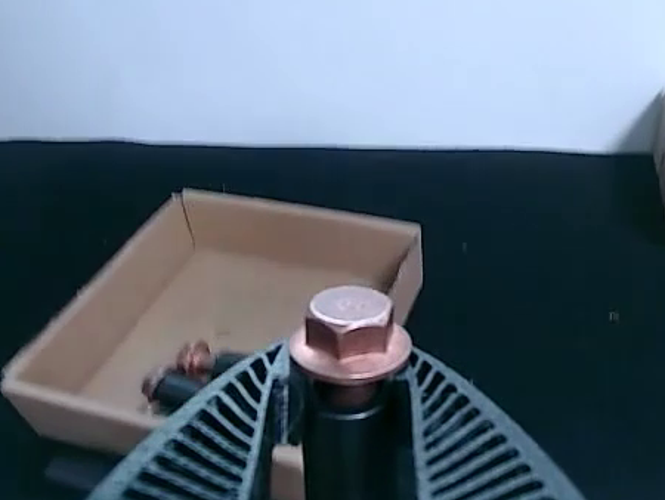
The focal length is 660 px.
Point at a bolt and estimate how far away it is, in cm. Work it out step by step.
Pixel: (352, 330)
Endpoints: (305, 322), (392, 322)
Size in the image = 392 - 305 = 87 px
Real size ~ 1.6 cm
Depth = focal length * real size / size in the image = 660 * 1.6 / 87 = 12.1 cm
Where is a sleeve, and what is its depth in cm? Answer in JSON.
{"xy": [348, 469], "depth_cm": 12.5}
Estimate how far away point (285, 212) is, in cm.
39.7
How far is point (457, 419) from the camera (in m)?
0.106
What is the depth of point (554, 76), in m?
0.477
